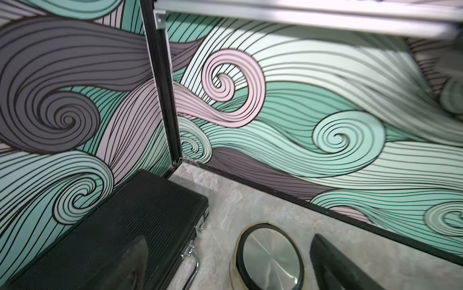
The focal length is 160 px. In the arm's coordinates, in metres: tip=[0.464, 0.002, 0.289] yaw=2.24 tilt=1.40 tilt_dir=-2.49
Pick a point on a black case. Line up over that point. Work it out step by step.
Black case: pixel (112, 226)
Going straight down, the gripper lands: below the picture
Offset right in the picture ≈ -0.205 m
Offset up in the picture ≈ 0.119 m
Picture right, in the arm's axes = (cos(yaw), sin(yaw)) = (cos(2.24), sin(2.24)) = (-0.620, 0.784)
Picture up, in the arm's axes = (-sin(yaw), cos(yaw)) = (-0.784, -0.620)
Move = offset right · picture right + offset up · picture up = -0.205 · (-0.620, 0.784) + 0.119 · (-0.784, -0.620) = (0.034, -0.234) m
Target = tip + move = (0.464, 0.002) + (0.034, -0.234) = (0.498, -0.232) m
Length of the move = √(0.034² + (-0.234)²) = 0.236 m
Lined up before moving (within 0.02 m)? 0.236 ≥ 0.02, so no
